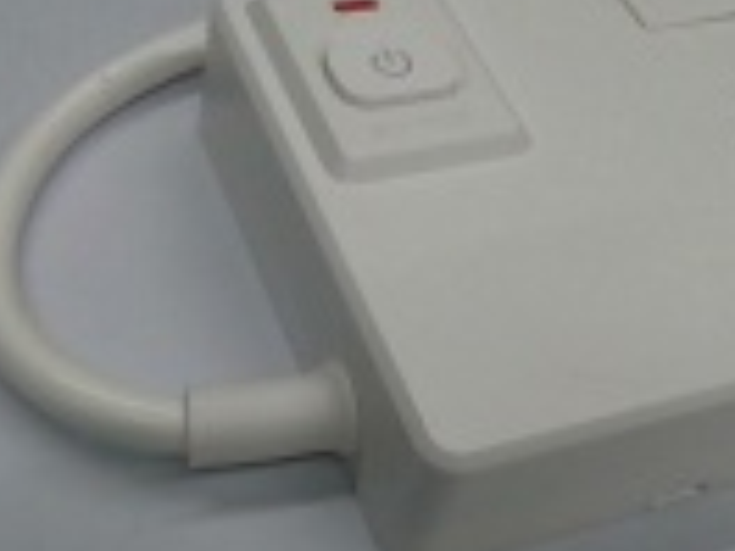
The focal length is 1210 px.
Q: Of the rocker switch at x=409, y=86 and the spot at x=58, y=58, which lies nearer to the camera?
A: The rocker switch at x=409, y=86 is closer to the camera.
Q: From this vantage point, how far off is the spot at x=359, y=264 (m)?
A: I'd estimate 0.149 m.
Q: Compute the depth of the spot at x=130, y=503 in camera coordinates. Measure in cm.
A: Estimated at 15.0 cm.
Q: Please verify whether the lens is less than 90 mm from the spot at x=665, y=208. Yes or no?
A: no
